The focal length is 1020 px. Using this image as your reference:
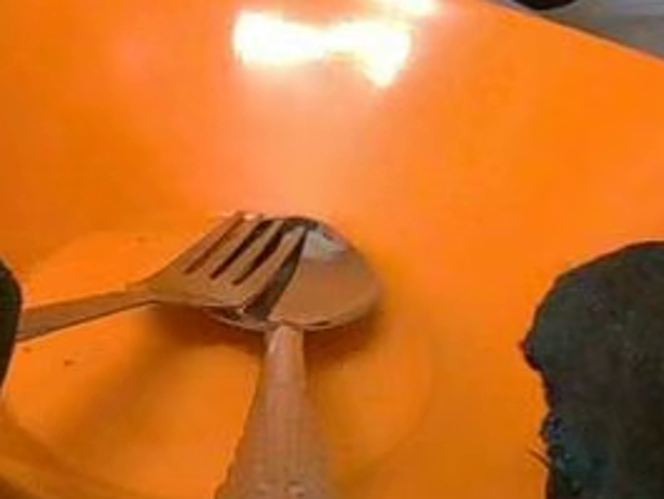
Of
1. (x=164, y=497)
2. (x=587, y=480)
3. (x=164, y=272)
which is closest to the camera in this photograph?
(x=587, y=480)

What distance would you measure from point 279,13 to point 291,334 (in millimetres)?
112

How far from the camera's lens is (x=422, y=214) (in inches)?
9.29

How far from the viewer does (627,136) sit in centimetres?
21.4

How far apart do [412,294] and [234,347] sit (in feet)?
0.14

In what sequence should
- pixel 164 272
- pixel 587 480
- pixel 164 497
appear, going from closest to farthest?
pixel 587 480, pixel 164 497, pixel 164 272

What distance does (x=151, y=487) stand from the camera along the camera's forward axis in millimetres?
185

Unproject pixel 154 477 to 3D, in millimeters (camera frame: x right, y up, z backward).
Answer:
(-33, -42, -187)

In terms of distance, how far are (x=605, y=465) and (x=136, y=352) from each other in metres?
0.14

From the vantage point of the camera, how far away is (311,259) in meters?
0.23

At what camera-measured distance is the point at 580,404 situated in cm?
9.3

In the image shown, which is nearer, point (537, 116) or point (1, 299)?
point (1, 299)

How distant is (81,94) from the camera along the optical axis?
9.45 inches

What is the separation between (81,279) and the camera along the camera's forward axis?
22.5cm

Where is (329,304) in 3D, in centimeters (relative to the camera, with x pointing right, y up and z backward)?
(-0.1, -1.1, -21.5)

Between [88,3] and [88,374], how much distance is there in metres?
0.10

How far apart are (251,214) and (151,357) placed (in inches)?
1.99

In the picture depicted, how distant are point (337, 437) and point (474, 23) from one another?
107 millimetres

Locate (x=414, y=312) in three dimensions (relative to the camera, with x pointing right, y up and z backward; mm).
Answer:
(17, -13, -223)

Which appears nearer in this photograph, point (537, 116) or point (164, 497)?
point (164, 497)

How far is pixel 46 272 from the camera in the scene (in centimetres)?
22.4

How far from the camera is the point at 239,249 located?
231mm

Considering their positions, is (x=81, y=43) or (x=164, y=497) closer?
(x=164, y=497)
